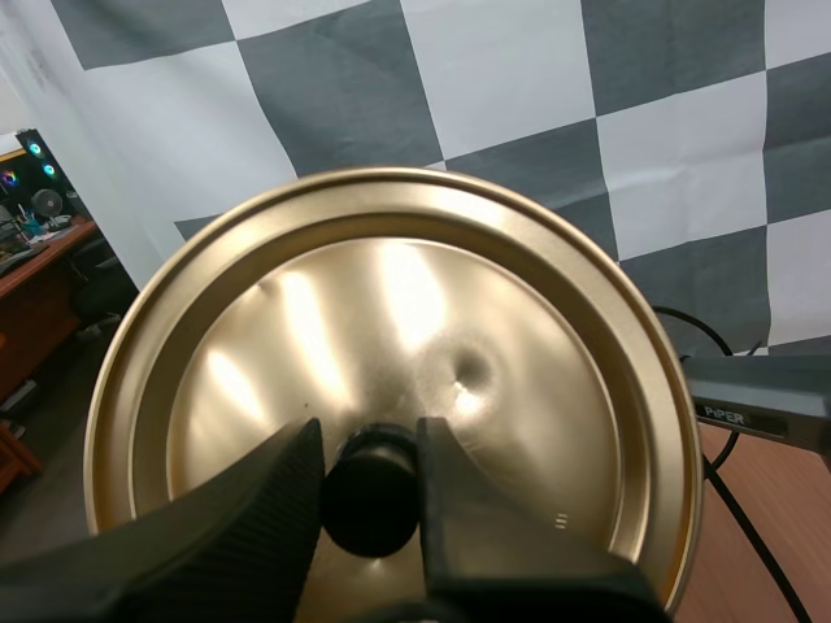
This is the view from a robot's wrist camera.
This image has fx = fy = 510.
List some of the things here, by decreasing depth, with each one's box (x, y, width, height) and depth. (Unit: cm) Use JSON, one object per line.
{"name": "black fan", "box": [31, 188, 38, 42], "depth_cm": 312.5}
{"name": "wooden desk", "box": [0, 222, 97, 179], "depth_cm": 284.4}
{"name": "wooden desk", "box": [675, 426, 156, 197], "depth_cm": 52.4}
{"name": "checkered board", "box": [52, 0, 779, 353], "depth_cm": 50.7}

